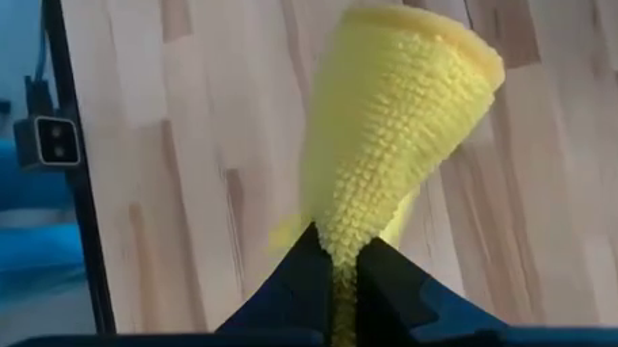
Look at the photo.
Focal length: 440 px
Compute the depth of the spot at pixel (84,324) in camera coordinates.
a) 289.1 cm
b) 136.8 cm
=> b
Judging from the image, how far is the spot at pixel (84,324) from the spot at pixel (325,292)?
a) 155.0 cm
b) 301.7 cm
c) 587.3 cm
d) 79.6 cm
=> a
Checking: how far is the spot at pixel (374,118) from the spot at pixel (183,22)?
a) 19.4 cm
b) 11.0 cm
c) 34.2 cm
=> c
